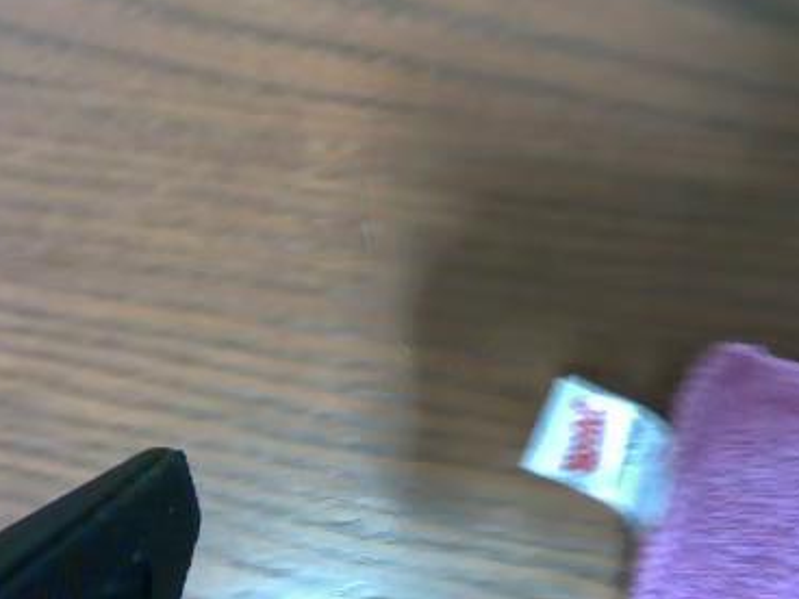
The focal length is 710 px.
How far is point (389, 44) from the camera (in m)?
0.174
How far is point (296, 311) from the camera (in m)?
0.162
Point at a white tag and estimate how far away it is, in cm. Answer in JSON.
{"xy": [598, 443], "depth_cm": 15.2}
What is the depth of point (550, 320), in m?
0.158
